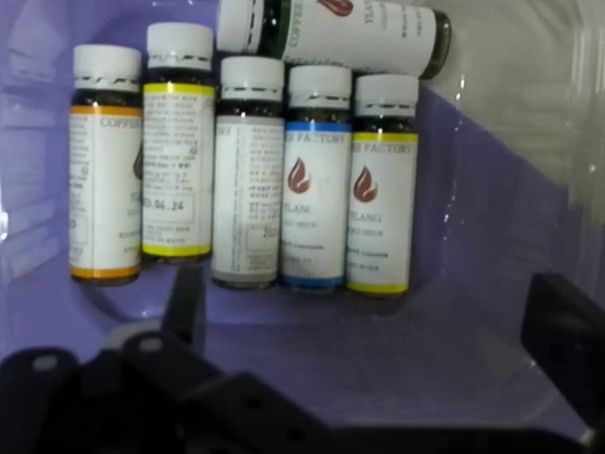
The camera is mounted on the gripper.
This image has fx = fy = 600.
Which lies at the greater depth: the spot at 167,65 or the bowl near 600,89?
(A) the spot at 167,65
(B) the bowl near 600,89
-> B
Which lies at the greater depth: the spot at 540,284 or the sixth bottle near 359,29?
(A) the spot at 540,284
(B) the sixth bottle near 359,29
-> B
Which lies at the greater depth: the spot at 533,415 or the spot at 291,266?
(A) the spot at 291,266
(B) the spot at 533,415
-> B
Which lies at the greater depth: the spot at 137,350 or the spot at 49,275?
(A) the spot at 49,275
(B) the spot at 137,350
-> A
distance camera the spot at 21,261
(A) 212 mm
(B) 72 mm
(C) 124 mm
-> A
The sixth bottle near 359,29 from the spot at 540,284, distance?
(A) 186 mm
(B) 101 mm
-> B
